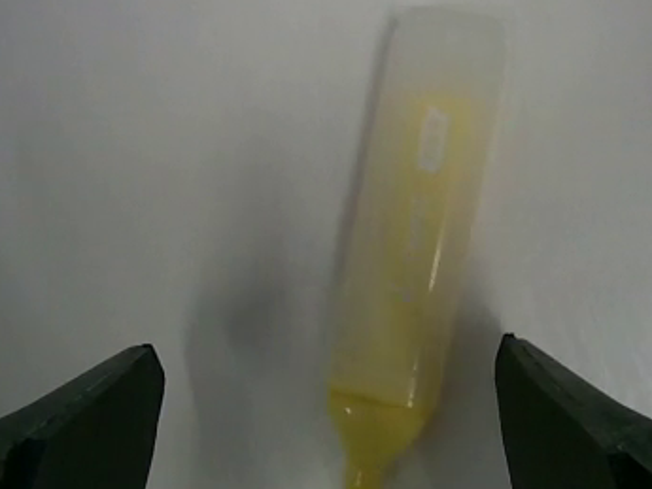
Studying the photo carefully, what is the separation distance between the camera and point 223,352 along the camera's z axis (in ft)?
0.54

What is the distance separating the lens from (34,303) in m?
0.17

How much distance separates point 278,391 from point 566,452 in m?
0.07

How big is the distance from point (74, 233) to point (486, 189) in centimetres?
9.3

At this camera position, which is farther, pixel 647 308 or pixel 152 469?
pixel 152 469

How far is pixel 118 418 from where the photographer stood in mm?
125

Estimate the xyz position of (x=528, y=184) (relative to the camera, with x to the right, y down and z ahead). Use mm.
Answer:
(41, -12, 152)

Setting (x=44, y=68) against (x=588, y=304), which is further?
(x=44, y=68)

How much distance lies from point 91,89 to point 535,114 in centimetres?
10.0

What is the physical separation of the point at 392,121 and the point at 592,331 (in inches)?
2.35

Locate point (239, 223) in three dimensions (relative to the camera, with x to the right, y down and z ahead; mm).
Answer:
(-19, -4, 165)

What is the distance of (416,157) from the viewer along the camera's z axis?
0.513 feet

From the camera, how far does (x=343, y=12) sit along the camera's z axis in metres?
0.16

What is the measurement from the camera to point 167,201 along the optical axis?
16.9 cm

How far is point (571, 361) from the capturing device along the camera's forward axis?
0.15 metres

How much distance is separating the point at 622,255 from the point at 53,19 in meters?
0.14

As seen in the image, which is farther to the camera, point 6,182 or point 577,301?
point 6,182

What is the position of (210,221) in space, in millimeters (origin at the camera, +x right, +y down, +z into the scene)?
(-25, -5, 166)

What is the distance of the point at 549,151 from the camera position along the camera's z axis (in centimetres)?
15.1

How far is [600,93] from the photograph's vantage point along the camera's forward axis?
150 millimetres

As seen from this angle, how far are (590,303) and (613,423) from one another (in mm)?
55
